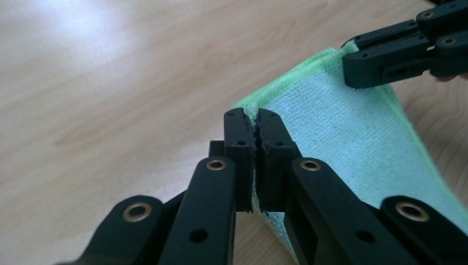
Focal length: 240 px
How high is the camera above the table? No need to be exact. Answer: 15 centimeters.
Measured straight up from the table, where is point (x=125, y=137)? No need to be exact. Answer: 0 centimeters.
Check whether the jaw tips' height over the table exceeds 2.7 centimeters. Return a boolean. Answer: True.
